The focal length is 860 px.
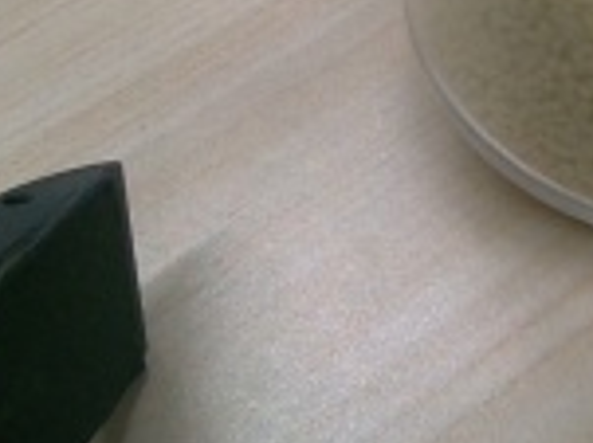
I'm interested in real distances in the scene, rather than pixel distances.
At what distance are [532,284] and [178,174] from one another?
6.3cm

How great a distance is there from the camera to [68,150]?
0.518 feet

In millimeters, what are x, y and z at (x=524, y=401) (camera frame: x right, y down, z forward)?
(34, 27, 127)

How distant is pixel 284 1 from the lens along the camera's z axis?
16.4cm

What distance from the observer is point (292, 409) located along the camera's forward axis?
0.134m

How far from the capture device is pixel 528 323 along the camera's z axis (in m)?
0.132

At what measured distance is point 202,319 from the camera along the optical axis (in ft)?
0.466

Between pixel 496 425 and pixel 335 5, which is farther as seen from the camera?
pixel 335 5

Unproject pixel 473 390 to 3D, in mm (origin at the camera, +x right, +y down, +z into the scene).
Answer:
(27, 26, 130)

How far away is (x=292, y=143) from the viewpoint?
0.497 ft

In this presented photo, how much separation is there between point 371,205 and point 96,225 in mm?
64

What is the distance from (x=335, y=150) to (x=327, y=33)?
0.99 inches

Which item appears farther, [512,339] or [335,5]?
[335,5]

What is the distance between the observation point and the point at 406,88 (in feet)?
0.499

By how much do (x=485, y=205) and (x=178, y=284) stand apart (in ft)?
0.167

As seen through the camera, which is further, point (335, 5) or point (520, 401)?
point (335, 5)

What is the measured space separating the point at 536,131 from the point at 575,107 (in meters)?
0.011

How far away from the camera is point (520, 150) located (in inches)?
4.13

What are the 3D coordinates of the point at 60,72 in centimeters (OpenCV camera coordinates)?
(-4.2, -2.8, 16.5)

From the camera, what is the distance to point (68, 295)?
86 millimetres

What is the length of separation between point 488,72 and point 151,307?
6.5cm
